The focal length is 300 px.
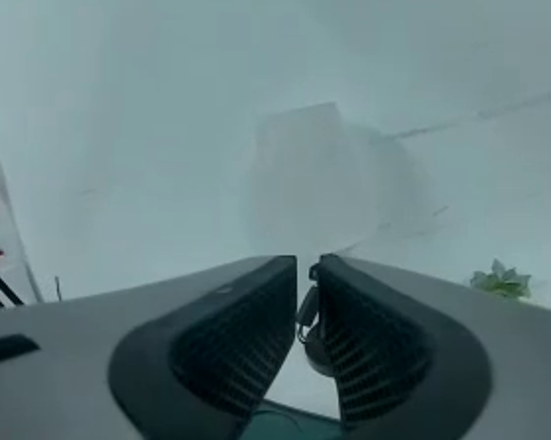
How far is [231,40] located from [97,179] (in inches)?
19.27

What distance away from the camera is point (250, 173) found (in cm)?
53.2

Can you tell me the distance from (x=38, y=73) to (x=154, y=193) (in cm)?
58.2

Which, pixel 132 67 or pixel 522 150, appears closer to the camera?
pixel 522 150

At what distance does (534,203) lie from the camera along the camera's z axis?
0.380 metres

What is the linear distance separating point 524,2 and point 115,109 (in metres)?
0.835

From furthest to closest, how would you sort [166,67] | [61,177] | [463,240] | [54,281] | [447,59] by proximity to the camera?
[54,281] → [61,177] → [166,67] → [463,240] → [447,59]

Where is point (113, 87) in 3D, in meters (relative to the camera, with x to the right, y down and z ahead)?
(-0.384, -0.277, 0.601)

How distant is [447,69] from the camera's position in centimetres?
35.9

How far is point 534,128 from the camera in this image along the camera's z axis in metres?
0.342

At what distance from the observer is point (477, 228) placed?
42.6cm

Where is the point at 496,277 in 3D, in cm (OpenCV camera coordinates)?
(32.3, 11.0, 39.8)

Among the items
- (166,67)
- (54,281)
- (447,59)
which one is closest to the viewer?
(447,59)

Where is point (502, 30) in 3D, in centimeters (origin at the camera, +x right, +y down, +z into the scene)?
(34.6, -26.0, 30.5)

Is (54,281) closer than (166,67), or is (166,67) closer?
(166,67)

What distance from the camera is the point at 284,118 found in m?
0.378

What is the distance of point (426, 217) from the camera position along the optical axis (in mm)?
450

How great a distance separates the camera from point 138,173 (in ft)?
2.091

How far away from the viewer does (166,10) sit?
1.612 feet

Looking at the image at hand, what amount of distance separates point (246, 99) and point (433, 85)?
31.7cm

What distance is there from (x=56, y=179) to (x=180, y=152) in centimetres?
49.4

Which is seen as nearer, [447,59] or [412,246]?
[447,59]

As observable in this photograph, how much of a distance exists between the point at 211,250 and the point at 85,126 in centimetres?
44.9
